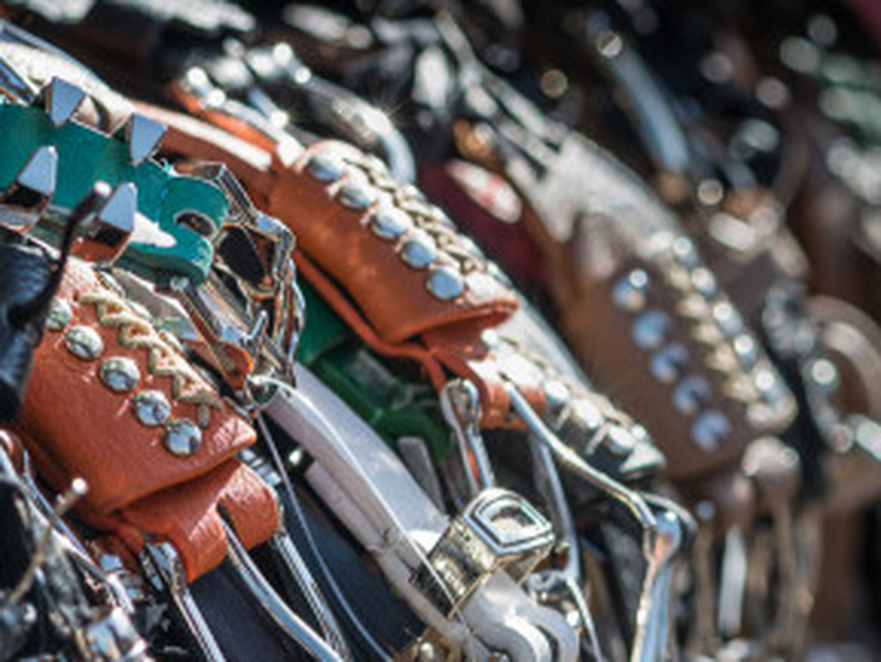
Q: I want to know how far the metal stud located at 28,193 is from the camera. Measure in centimetres. Roughly is fine.
A: 39 centimeters
Q: What's the distance from my viewpoint to the shiny metal hardware located at 653,541, in centimetres? Roughly is fine.
A: 44 centimeters
Q: Note to self: check how much farther the spot at pixel 830,437 is from the camera than the spot at pixel 309,208. Measure in centimetres. Roughly is fine.
A: 13 centimeters
Q: please estimate depth for the spot at pixel 394,553
Measure in centimetres. Roughly is fine.
A: 42 centimeters
Q: How far away does the spot at pixel 169,639 sit from the point where this was shot, in centimetres? Roughly is fine.
A: 40 centimeters
